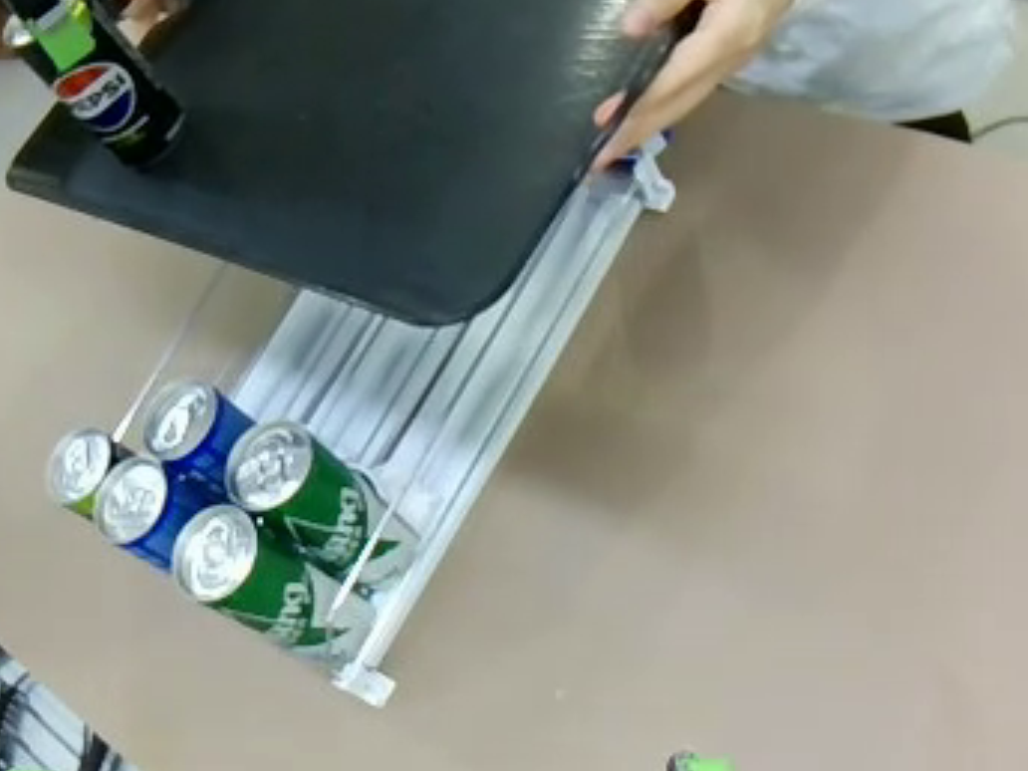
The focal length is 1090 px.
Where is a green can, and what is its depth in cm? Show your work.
Location: (231, 566)
Endpoints: (246, 622), (295, 554)
Apparent size = √((295 - 246)² + (622 - 554)²) = 84 px
Physical size ≈ 4.4 cm
Depth = focal length · physical size / apparent size = 1090 · 4.4 / 84 = 57.1 cm
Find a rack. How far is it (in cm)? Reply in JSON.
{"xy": [419, 404], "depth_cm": 70.0}
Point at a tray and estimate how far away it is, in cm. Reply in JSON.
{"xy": [392, 58], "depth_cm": 58.3}
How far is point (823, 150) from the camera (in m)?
0.65
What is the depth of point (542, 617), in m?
0.61
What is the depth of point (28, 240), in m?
1.01
